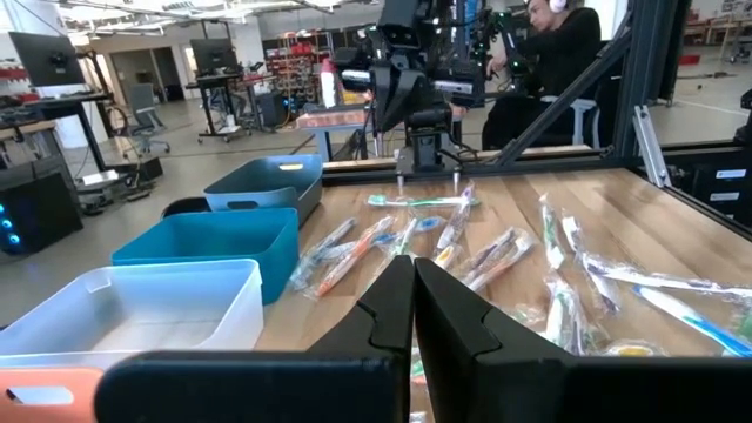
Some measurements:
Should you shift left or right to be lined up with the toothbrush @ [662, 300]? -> right
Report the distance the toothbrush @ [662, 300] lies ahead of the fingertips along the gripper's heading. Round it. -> 21 centimeters
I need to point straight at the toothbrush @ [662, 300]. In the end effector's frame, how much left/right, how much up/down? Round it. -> 25 centimeters to the right / 14 centimeters down
